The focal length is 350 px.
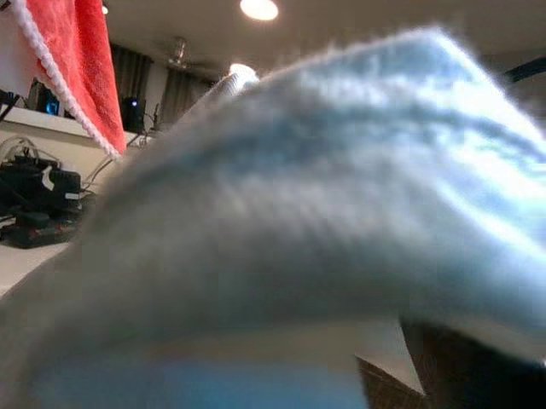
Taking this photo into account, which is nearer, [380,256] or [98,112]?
[380,256]

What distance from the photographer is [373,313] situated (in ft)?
0.21

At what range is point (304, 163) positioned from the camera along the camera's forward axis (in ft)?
0.23

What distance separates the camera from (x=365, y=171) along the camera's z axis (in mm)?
69

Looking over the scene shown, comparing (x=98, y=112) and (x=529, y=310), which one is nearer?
(x=529, y=310)

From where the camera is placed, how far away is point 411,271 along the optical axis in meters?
0.06

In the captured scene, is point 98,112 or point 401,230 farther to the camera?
point 98,112

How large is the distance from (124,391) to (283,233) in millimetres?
44

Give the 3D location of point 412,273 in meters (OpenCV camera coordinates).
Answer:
(0.025, 0.012, 0.062)

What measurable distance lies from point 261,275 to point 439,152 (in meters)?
0.04

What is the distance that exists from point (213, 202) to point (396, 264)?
3.6cm

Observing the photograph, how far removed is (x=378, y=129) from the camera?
0.07 meters

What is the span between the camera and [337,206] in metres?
0.07

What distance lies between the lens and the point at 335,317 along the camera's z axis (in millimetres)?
65

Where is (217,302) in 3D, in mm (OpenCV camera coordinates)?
(-10, 18, 62)

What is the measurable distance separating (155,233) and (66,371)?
30 mm

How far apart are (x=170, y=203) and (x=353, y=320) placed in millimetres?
42

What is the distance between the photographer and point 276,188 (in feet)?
0.22

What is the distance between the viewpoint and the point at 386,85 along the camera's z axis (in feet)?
0.26

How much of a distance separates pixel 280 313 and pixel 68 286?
1.58 inches

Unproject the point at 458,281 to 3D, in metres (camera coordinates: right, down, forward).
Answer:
(0.032, 0.014, 0.061)
